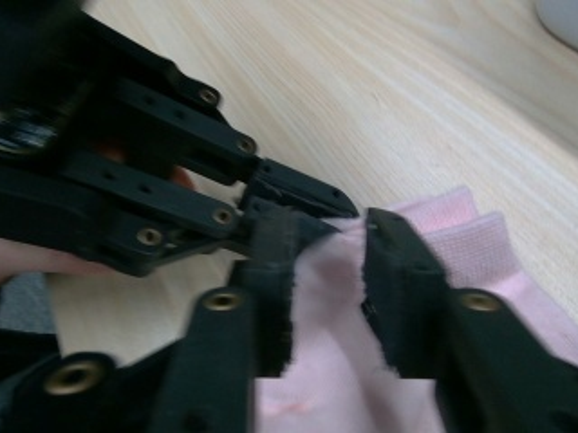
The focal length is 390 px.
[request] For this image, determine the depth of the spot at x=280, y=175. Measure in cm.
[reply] around 14.3 centimeters
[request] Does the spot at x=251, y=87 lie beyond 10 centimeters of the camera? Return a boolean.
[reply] true
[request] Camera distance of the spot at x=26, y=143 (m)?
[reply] around 0.101 meters
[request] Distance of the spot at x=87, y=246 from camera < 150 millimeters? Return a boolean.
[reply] true
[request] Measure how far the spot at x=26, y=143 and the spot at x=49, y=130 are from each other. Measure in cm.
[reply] around 0.7 centimeters
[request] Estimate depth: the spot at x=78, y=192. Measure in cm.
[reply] around 10.4 centimeters
